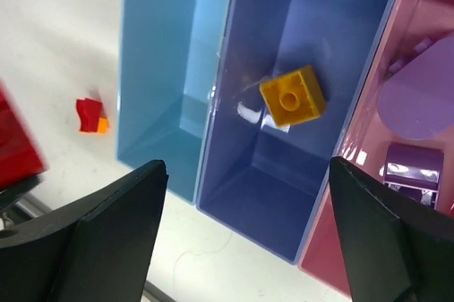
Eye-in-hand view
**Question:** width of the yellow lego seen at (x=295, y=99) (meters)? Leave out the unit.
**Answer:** 0.035

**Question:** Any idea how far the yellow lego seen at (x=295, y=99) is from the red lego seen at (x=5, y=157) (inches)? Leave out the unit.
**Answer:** 6.7

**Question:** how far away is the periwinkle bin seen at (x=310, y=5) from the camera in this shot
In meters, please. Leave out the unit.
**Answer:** 0.224

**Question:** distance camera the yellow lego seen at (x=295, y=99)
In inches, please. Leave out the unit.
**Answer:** 8.9

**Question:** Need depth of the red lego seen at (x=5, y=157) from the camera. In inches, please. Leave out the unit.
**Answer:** 7.6

